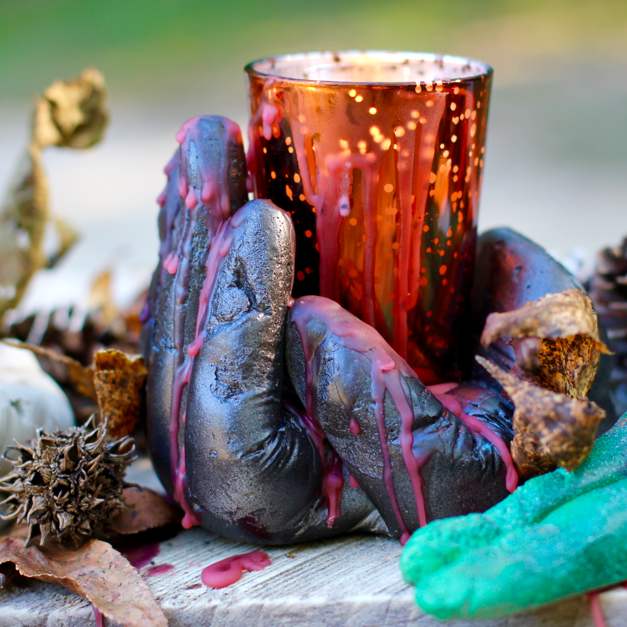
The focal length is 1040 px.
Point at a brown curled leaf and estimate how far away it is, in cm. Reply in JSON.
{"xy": [552, 340], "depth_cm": 29.1}
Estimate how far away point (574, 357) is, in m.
0.292
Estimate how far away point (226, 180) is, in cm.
30.8
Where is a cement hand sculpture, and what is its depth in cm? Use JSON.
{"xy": [304, 376], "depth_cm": 30.1}
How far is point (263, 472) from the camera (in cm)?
29.7
